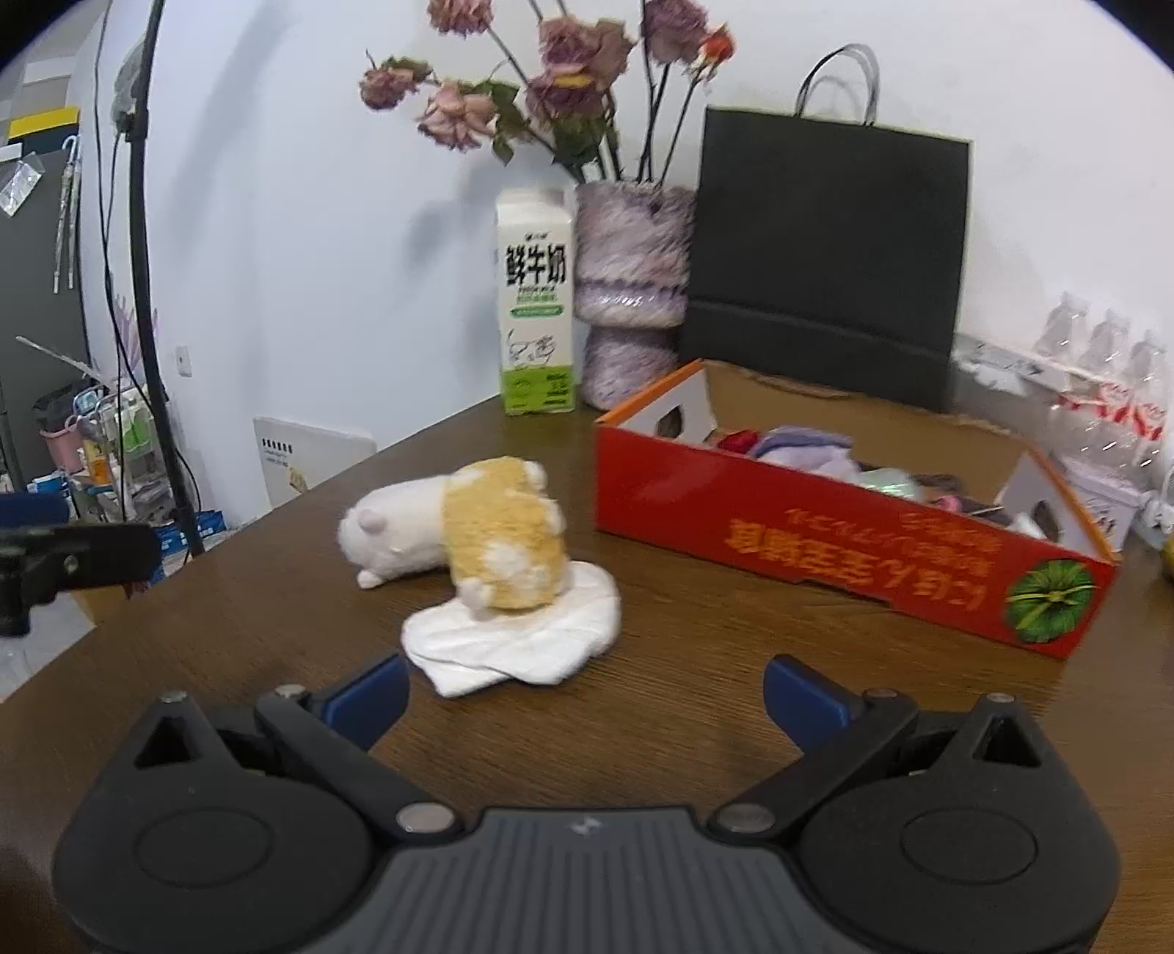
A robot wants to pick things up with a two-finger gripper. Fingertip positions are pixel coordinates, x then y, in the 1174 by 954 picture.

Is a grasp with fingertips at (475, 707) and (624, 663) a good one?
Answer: No

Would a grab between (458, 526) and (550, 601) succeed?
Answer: No

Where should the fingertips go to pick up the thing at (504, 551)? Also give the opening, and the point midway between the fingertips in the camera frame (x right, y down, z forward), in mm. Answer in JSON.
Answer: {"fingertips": [[418, 585], [571, 537]], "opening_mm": 83, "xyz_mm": [-44, 15, 264]}

